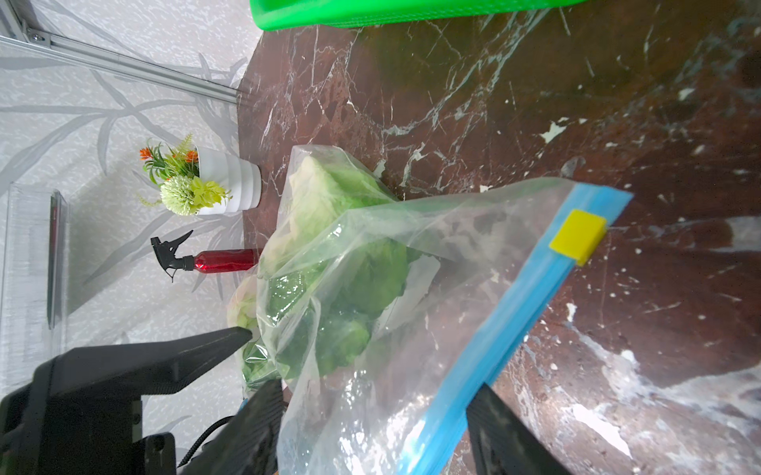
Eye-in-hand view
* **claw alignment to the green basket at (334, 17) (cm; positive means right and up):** [-2.6, +13.0]
